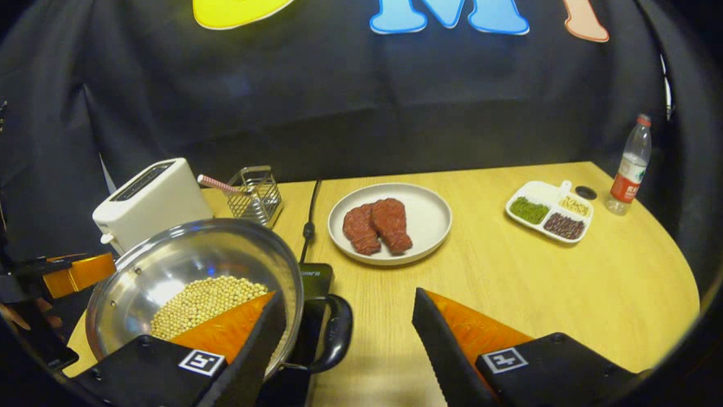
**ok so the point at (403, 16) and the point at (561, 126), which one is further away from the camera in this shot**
The point at (561, 126) lies farther out.

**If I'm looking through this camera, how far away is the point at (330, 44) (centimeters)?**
The depth is 45.8 centimeters.

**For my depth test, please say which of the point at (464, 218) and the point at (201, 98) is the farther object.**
the point at (201, 98)

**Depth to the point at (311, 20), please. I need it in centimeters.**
It's 42.3 centimeters away.

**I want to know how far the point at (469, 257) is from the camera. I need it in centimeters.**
Roughly 37.1 centimeters from the viewpoint.

